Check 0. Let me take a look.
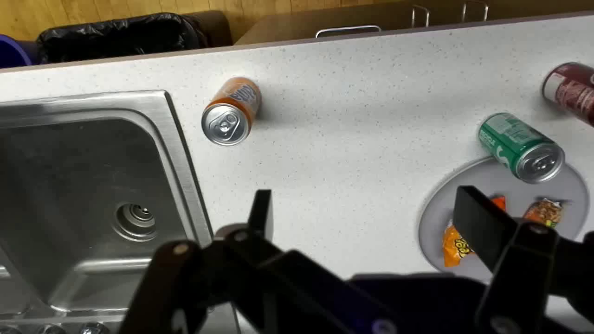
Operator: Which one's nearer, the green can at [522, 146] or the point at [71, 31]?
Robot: The closer one is the green can at [522, 146].
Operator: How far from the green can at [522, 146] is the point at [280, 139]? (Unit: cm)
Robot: Approximately 30.7 cm.
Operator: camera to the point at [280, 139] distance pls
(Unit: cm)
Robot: I'd say 50.0 cm.
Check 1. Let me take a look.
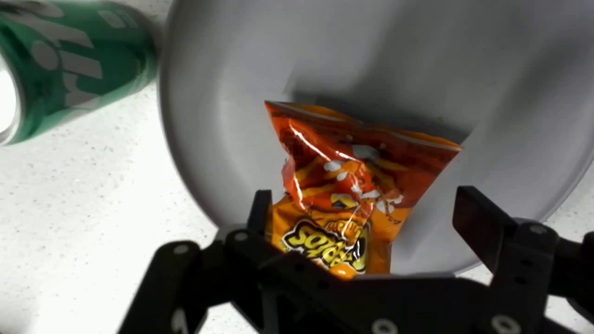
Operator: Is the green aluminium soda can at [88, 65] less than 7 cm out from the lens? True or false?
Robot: False.
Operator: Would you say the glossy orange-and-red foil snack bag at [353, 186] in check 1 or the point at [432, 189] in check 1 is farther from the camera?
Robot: The point at [432, 189] in check 1, I'd say.
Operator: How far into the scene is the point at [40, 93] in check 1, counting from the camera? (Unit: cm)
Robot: It's about 12.9 cm away.
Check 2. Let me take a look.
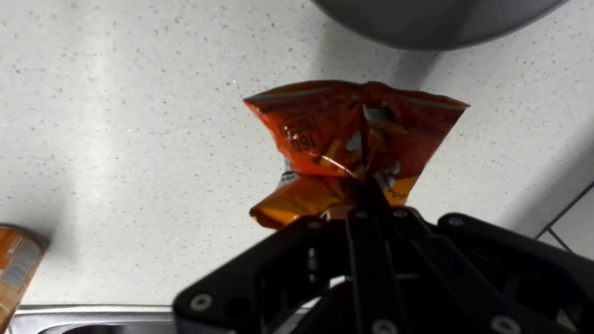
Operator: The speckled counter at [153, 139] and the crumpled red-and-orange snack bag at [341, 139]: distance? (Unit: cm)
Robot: The distance is about 16.6 cm.
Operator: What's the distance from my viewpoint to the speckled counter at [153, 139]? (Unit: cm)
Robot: Around 25.5 cm.
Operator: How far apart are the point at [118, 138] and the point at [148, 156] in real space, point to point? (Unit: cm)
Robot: Just about 2.5 cm.
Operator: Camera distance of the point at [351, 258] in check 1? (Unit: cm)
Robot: The camera is 20.5 cm from the point at [351, 258] in check 1.
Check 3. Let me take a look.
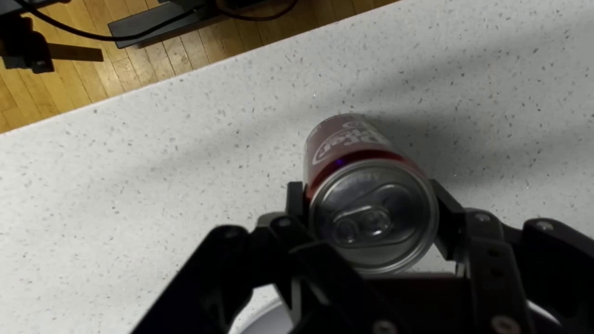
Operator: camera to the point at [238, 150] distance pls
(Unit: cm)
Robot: Depth: 24.0 cm.
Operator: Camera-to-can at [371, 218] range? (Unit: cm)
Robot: 14.2 cm.
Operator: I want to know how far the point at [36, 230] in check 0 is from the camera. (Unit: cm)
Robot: 65.8 cm or so.
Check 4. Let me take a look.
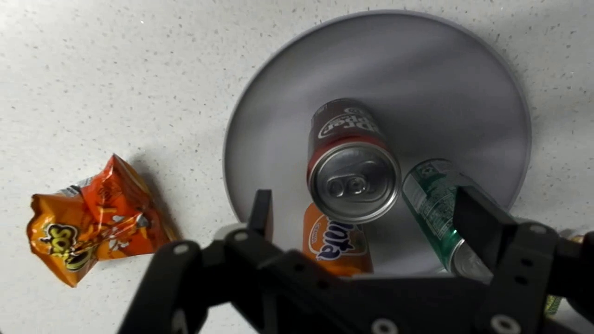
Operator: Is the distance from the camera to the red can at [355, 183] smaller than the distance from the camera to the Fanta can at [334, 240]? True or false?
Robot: True.
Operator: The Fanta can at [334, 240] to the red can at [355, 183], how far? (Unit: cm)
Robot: It comes to 7.8 cm.
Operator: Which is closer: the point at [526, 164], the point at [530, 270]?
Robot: The point at [530, 270] is the nearer one.
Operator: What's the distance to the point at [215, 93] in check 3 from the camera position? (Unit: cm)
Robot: Roughly 22.9 cm.
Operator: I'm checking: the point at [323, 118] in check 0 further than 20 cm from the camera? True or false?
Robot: True.
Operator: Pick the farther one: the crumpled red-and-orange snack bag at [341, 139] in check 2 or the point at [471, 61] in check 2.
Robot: The point at [471, 61] in check 2 is further away.
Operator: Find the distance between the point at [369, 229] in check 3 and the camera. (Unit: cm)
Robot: About 14.4 cm.
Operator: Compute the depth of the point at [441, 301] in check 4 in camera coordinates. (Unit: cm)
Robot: I'd estimate 8.7 cm.
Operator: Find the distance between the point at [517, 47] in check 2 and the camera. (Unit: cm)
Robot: Its depth is about 24.9 cm.
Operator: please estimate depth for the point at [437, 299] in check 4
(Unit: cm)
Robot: It's roughly 8.8 cm from the lens.
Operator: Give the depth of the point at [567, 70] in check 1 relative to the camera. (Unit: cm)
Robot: I'd say 19.2 cm.
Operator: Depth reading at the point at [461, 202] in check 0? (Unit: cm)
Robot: Looks like 15.4 cm.
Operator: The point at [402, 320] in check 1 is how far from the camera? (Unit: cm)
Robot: About 7.6 cm.
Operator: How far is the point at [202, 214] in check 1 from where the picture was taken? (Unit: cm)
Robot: The point at [202, 214] in check 1 sits about 26.1 cm away.
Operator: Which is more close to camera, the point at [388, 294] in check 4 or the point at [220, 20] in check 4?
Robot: Closer: the point at [388, 294] in check 4
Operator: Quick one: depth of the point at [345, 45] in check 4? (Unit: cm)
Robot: Around 26.5 cm.
